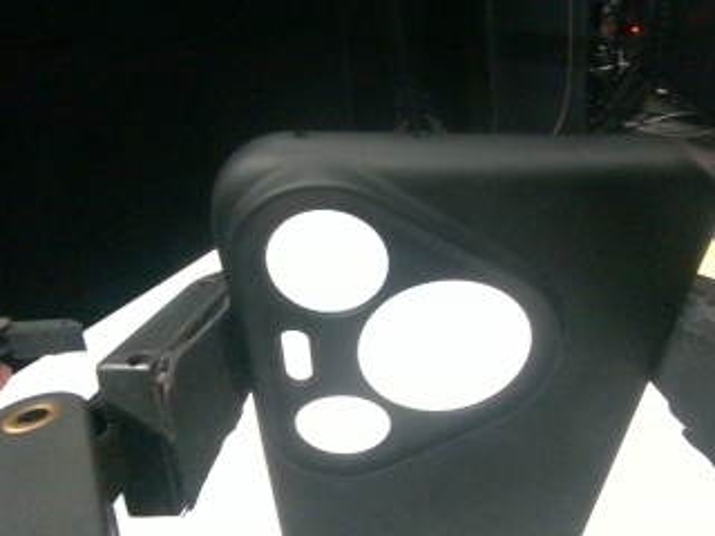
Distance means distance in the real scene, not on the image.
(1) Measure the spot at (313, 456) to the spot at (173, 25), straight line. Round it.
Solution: 109 cm
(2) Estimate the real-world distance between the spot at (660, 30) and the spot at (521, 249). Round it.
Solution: 205 cm
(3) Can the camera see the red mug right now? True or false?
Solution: False
